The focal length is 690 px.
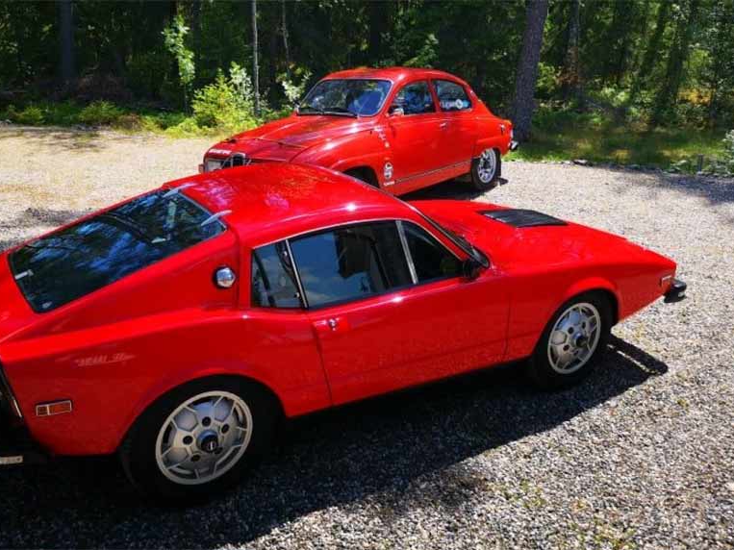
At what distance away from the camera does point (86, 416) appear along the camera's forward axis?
10.1 feet

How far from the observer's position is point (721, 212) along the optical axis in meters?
9.89

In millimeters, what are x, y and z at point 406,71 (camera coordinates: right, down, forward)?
(524, -2725, 9222)

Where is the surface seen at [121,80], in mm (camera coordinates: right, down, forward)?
(-8173, -6488, 22492)

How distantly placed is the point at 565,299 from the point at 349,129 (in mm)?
4376

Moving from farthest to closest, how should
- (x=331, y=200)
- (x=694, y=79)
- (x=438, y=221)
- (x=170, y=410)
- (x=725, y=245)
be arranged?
(x=694, y=79)
(x=725, y=245)
(x=438, y=221)
(x=331, y=200)
(x=170, y=410)

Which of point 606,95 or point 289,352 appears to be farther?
point 606,95

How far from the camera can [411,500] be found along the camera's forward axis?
3671 millimetres

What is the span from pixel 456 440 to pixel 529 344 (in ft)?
2.67

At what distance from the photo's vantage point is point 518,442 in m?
4.22

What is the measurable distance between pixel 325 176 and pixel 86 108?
1539cm

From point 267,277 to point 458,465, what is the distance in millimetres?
1562

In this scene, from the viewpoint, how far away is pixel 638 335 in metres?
5.78

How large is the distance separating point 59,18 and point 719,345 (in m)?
26.8

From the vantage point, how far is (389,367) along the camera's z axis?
12.9ft

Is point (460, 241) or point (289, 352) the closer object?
point (289, 352)

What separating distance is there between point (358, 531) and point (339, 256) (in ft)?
4.75

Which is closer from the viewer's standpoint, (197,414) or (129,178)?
(197,414)

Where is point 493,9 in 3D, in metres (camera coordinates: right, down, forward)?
(4.72, -9.99, 25.99)

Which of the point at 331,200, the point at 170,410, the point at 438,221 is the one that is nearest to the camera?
the point at 170,410

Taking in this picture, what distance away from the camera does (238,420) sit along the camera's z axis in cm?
353

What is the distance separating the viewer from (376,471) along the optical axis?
3.88 meters

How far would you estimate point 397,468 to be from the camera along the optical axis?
12.8ft
